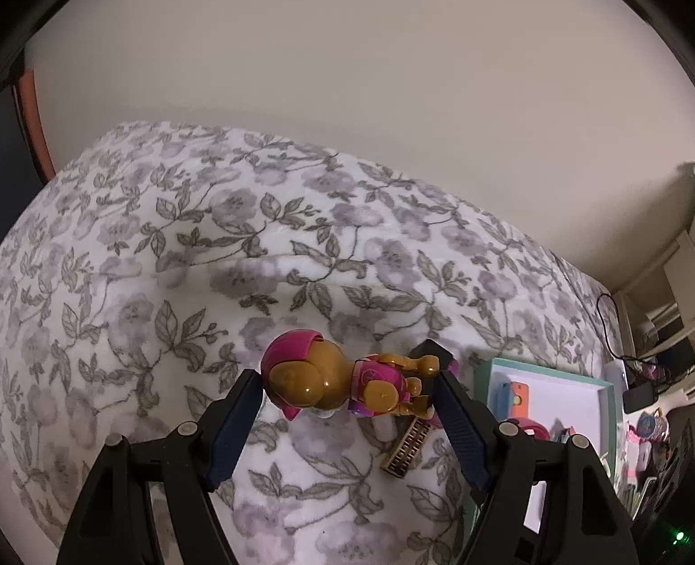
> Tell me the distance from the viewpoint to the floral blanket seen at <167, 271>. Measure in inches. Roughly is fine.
9in.
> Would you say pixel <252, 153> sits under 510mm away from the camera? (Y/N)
Y.
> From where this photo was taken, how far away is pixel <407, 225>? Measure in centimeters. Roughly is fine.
36cm.
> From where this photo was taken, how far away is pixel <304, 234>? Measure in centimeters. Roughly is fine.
31cm.
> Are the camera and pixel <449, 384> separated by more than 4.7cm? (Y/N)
Y.
